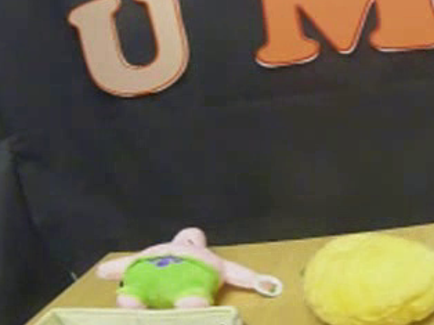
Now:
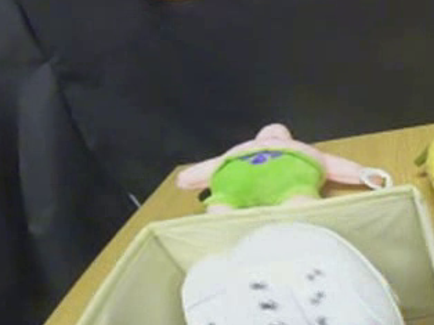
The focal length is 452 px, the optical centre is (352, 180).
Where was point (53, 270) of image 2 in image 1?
out of view
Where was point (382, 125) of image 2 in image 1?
[292, 231]
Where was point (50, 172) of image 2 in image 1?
[0, 238]
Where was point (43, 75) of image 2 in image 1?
[1, 151]
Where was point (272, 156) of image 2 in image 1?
[175, 261]
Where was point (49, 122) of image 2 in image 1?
[4, 192]
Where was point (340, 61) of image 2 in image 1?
[261, 167]
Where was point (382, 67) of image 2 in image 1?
[298, 174]
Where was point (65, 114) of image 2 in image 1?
[19, 187]
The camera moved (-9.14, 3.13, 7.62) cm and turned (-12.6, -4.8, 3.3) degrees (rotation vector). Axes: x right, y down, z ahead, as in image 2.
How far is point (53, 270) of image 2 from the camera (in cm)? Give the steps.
Same point in image 1: out of view, so can't triangulate
Depth by eye: about 82.1 cm
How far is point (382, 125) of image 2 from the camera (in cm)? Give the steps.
Same point in image 1: (292, 231)
Lens distortion: too large to triangulate
Depth by eye: about 84.3 cm
